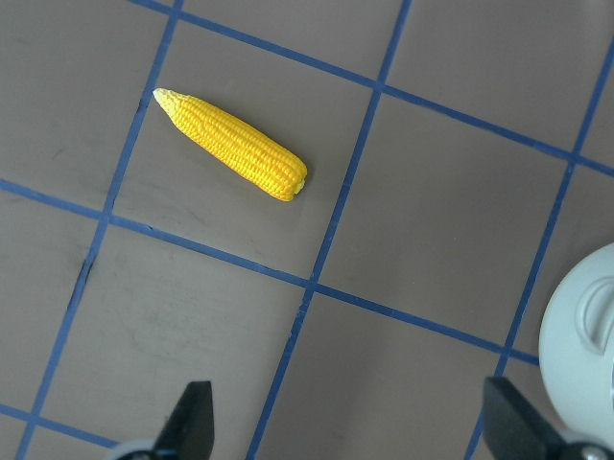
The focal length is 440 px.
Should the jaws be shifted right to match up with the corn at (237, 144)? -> no
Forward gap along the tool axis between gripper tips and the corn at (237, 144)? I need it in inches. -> 11.8 inches or so.
